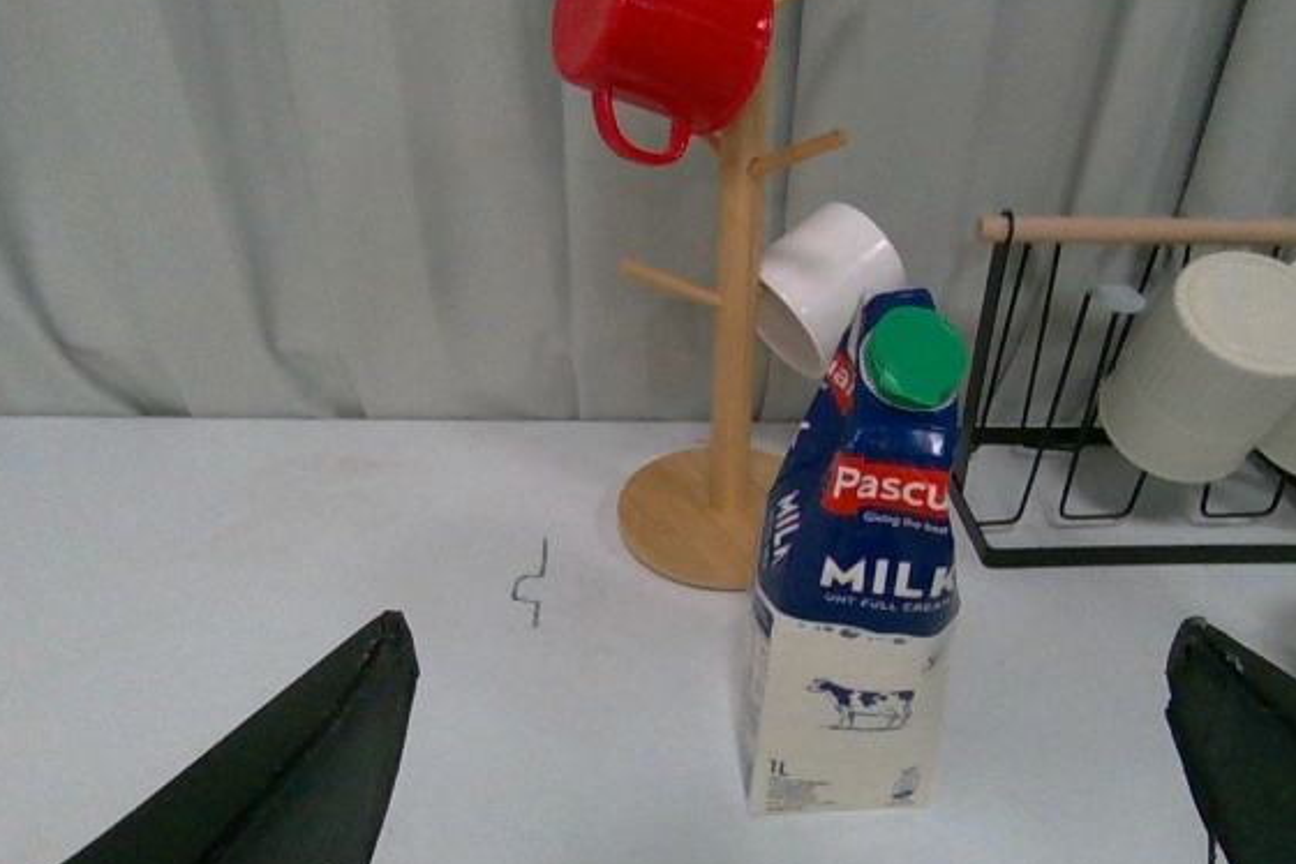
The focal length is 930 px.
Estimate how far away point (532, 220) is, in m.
0.532
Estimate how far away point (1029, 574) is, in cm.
50.7
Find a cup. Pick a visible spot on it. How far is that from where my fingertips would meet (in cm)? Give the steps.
Where the fingertips would meet: pixel (771, 624), depth ≈ 10.2 cm
Cup: pixel (661, 21), depth ≈ 35.2 cm
Ahead = object depth − fingertip depth = 35.2 − 10.2 = 25.0 cm
Right of the fingertips ≈ -2.0 cm
Down from the fingertips ≈ -17.8 cm
Distance = √(ahead² + right² + down²) = √(25.0² + (-2.0)² + (-17.8)²) = 30.8 cm
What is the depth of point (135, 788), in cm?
38.1
